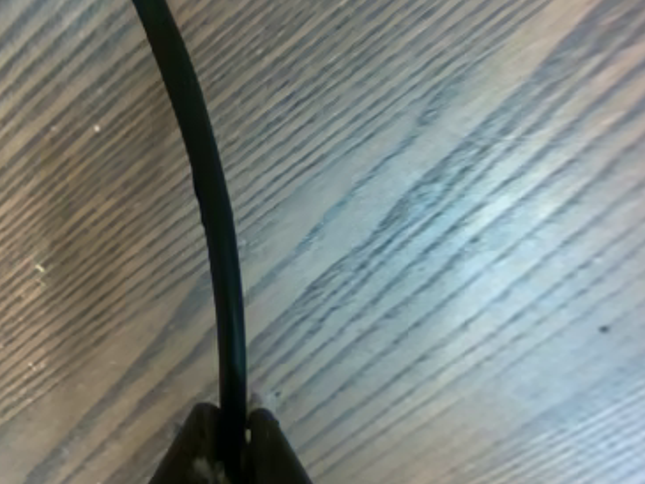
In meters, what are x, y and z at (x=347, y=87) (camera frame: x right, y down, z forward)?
(0.005, -0.036, 0.135)

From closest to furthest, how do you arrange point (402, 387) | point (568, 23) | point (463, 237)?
point (568, 23), point (463, 237), point (402, 387)

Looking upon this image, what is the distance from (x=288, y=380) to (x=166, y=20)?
0.352ft

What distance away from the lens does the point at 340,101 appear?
5.36 inches

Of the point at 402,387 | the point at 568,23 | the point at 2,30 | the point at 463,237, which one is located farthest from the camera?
the point at 402,387

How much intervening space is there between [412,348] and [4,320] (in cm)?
11.7

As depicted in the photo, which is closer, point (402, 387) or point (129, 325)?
point (129, 325)

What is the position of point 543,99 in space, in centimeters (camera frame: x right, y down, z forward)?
(5.2, -3.4, 14.4)

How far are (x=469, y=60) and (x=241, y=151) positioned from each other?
0.056 metres

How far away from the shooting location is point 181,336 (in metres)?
0.160

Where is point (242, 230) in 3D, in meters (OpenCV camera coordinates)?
(-0.021, -0.003, 0.148)

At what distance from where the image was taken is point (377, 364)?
0.176 m

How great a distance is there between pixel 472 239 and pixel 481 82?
0.042 meters

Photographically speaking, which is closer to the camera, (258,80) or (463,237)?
(258,80)

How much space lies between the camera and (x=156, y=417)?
0.173 metres

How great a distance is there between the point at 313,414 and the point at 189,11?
123mm

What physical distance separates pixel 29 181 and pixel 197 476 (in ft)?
0.316

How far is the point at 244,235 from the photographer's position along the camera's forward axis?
149 mm

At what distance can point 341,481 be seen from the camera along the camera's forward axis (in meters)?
0.198

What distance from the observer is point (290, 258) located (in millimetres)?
154

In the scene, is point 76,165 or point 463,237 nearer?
point 76,165

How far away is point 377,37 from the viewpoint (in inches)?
5.14

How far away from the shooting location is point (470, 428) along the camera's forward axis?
0.636ft
